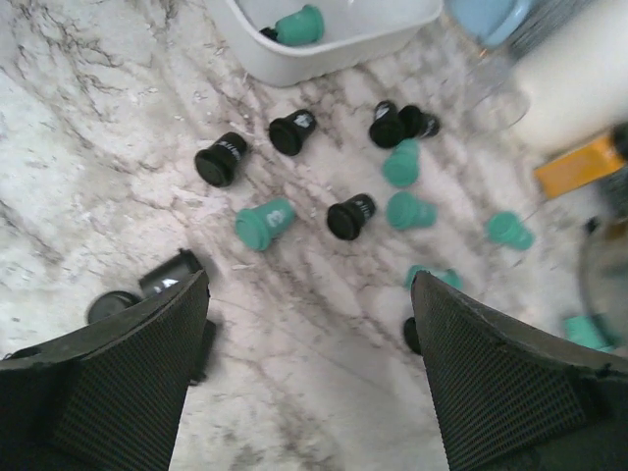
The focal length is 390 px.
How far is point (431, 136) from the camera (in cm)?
42.8
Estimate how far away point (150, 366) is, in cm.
9.8
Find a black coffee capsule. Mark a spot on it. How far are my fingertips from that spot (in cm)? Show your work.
Where the fingertips would meet: at (301, 284), depth ≈ 14.9 cm
Black coffee capsule: at (217, 162), depth ≈ 30.4 cm
Ahead = object depth - fingertip depth = 30.4 - 14.9 = 15.5 cm
Right of the fingertips ≈ -7.2 cm
Down from the fingertips ≈ -7.7 cm
Total distance = √(ahead² + right² + down²) = √(15.5² + (-7.2)² + (-7.7)²) = 18.7 cm
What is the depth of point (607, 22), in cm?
36.9
